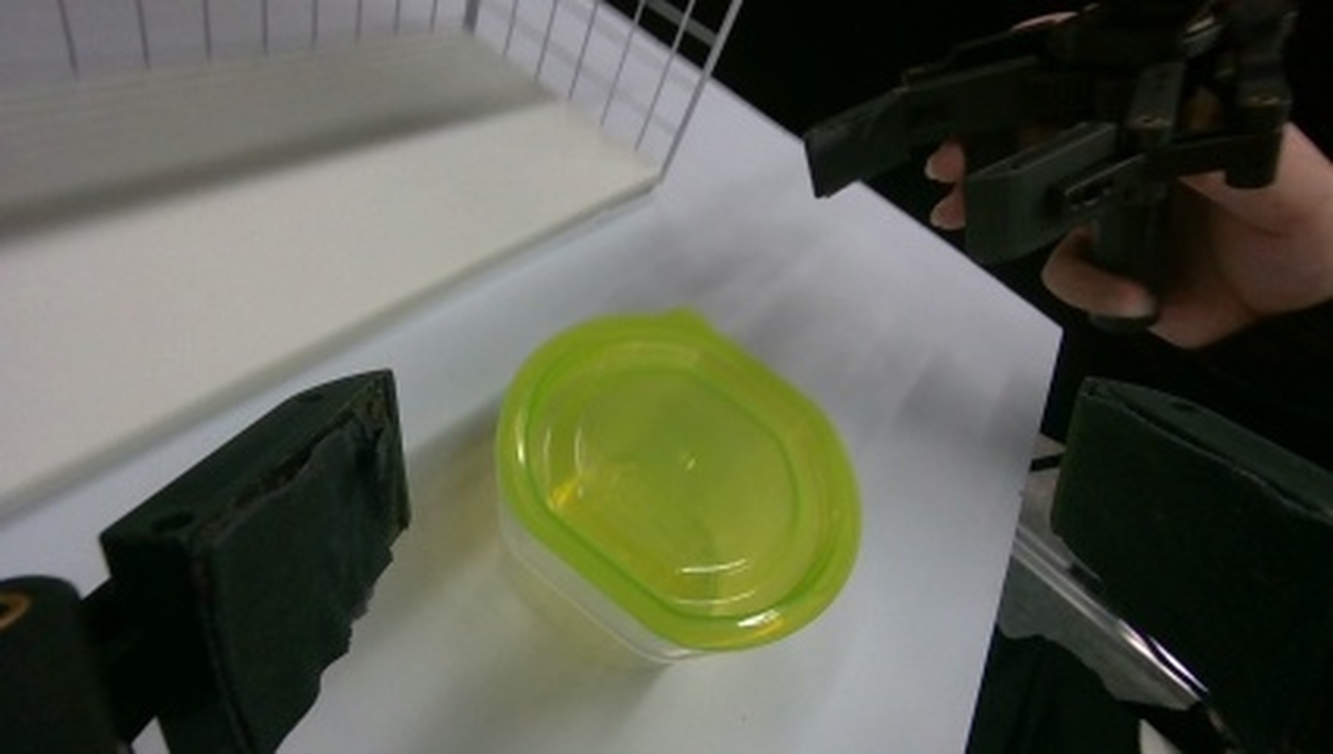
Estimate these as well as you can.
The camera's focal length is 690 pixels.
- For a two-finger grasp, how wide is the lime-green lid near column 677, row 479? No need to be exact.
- 10 cm.
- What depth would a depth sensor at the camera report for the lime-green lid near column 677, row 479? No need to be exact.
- 20 cm.
